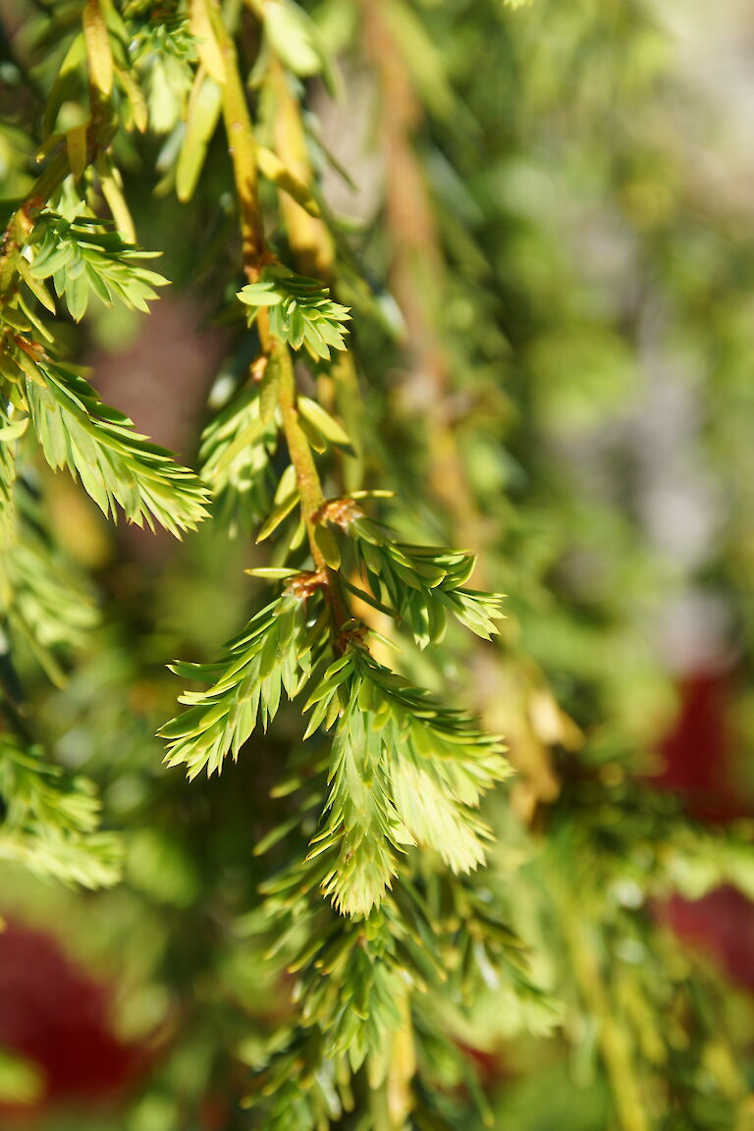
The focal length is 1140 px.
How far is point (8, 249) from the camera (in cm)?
18.9
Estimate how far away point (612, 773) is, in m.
0.248
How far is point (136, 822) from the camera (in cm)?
26.8
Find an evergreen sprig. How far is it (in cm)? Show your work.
Pixel: (396, 780)
Opposite edges: (380, 901), (387, 669)
Apparent size = √((387 − 380)² + (901 − 669)²) = 232 px
Real size ≈ 3.8 cm
Distance from the camera = focal length × real size ÷ apparent size = 1140 × 3.8 ÷ 232 = 18.7 cm
